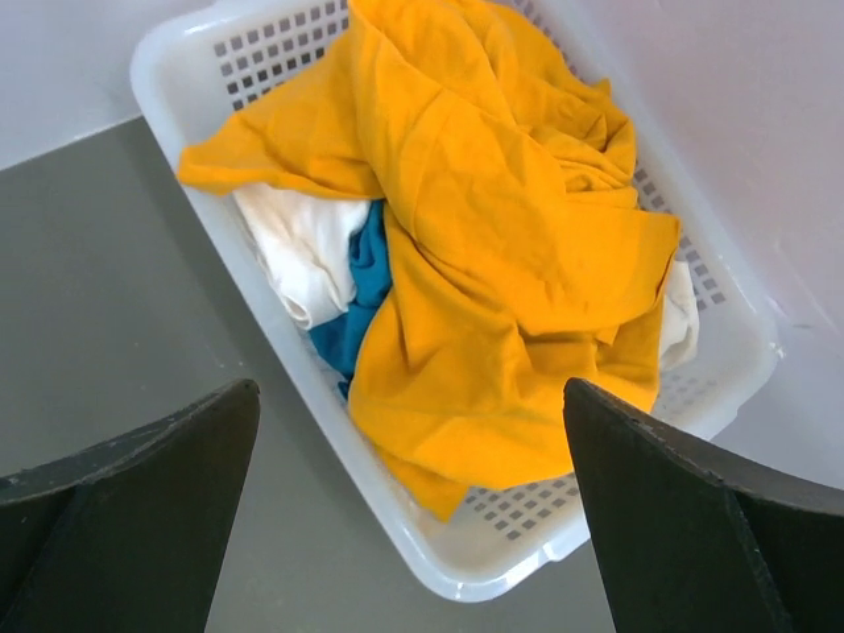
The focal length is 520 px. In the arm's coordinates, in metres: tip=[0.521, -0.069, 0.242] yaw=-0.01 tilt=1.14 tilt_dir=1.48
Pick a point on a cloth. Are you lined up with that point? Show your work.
Cloth: pixel (529, 263)
Spot straight below the gripper: (374, 417)
Error right in the image ≈ 0.060 m
Error up in the image ≈ 0.064 m
Image right, in the arm's axes = (cos(yaw), sin(yaw)) = (cos(-0.01), sin(-0.01)) = (1.000, -0.010)
Image up, in the arm's axes = (-sin(yaw), cos(yaw)) = (0.010, 1.000)
Move = error right · image right + error up · image up = 0.060 · (1.000, -0.010) + 0.064 · (0.010, 1.000) = (0.061, 0.063) m
Target = tip + move = (0.521, -0.069) + (0.061, 0.063) = (0.582, -0.006) m
Distance to move = √(0.061² + 0.063²) = 0.088 m
Lined up (within 0.02 m)? 0.088 ≥ 0.02, so no
